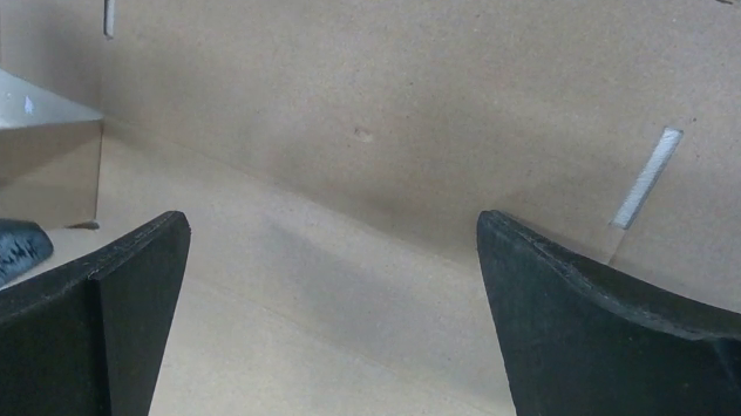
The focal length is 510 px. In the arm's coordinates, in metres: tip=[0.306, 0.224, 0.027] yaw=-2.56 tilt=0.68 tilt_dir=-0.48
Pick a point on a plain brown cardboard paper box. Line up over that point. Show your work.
Plain brown cardboard paper box: pixel (425, 49)
Going straight down, the gripper lands at: (351, 199)
Gap right in the image ~ 0.022 m
Gap up in the image ~ 0.048 m
Image right, in the arm's axes = (cos(yaw), sin(yaw)) = (cos(-2.56), sin(-2.56)) = (-0.836, -0.549)
Image up, in the arm's axes = (-sin(yaw), cos(yaw)) = (0.549, -0.836)
Move = gap right * image right + gap up * image up = 0.022 * (-0.836, -0.549) + 0.048 * (0.549, -0.836) = (0.008, -0.052) m
Goal = tip + move = (0.306, 0.224) + (0.008, -0.052) = (0.314, 0.172) m
Length of the move = sqrt(0.008**2 + (-0.052)**2) = 0.053 m
Lined up before the move (within 0.02 m)? 0.053 >= 0.02, so no
